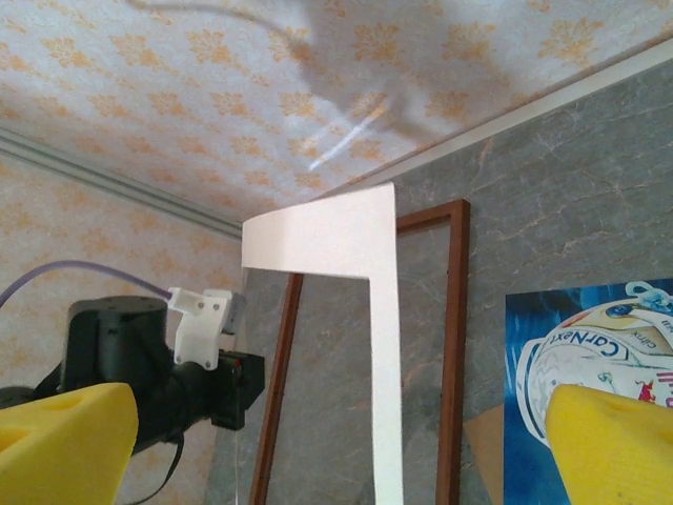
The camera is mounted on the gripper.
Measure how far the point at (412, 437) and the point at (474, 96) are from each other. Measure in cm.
I get 38.8 cm.

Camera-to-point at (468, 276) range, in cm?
About 44.2 cm.

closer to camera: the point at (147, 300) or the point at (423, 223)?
The point at (147, 300).

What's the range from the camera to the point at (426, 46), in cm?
42.1 cm.

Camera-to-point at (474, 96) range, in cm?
The point at (474, 96) sits about 47.8 cm away.

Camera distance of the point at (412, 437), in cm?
I'd estimate 43.2 cm.

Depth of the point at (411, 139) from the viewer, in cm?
About 56.6 cm.

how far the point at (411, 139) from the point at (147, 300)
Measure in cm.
39.4 cm or so.

